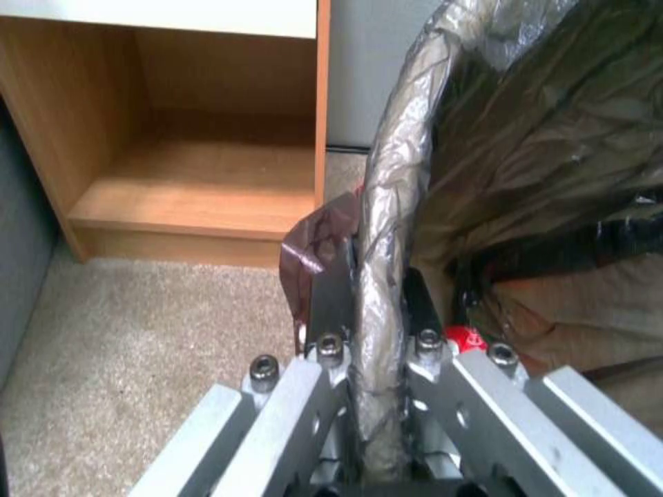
distance camera pixel x=291, y=213
=> 53.1 centimetres
distance camera pixel x=143, y=343
=> 44.7 centimetres
distance camera pixel x=131, y=56
=> 63.3 centimetres
distance camera pixel x=358, y=59
=> 66.3 centimetres
distance camera pixel x=286, y=163
=> 61.6 centimetres
distance camera pixel x=264, y=216
=> 52.5 centimetres
For this image, determine the depth of pixel x=199, y=112.
=> 70.8 centimetres
